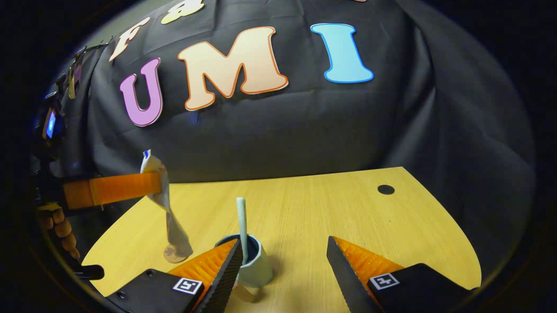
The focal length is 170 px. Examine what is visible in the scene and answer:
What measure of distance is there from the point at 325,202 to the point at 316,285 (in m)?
0.254

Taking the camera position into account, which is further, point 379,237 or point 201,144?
point 201,144

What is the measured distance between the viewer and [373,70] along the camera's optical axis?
43.9 centimetres

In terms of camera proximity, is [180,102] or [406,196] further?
[180,102]

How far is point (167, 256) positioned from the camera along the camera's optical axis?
0.893 feet

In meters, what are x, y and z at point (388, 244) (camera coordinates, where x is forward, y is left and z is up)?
(0.239, -0.217, -0.193)

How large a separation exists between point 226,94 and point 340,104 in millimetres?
376

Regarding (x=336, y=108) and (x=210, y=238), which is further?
(x=336, y=108)

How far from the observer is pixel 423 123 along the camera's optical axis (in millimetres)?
477

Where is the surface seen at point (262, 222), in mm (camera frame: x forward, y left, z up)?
(385, 39, -182)

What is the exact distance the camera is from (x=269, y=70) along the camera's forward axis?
1.591ft

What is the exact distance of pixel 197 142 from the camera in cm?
60.0

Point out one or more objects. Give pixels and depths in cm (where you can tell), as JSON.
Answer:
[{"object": "toothpaste", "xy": [165, 207]}, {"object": "toothbrush", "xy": [242, 228]}, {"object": "cup", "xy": [254, 266], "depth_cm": 17.8}, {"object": "desktop", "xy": [315, 213], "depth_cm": 38.4}]

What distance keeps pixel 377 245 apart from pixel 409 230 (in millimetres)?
95

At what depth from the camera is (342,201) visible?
412mm

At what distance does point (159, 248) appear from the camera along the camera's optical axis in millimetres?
298

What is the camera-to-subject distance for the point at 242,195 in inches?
20.77

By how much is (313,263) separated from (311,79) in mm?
555
